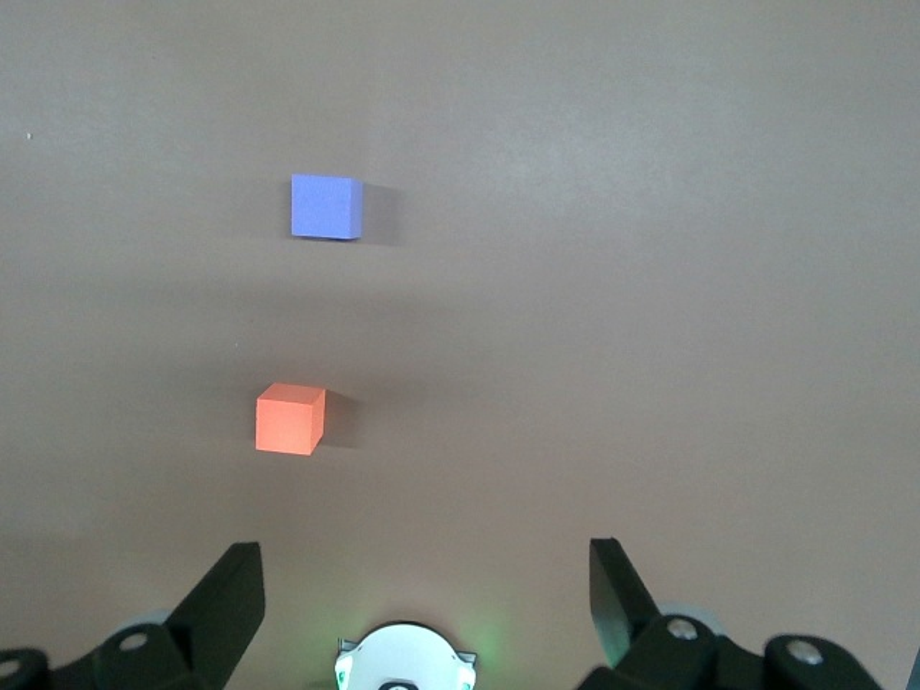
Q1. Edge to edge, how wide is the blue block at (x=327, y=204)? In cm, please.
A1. 6.9

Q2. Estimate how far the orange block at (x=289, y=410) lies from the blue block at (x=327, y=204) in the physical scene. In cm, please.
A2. 22.6

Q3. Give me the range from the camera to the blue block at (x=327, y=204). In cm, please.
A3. 55.7

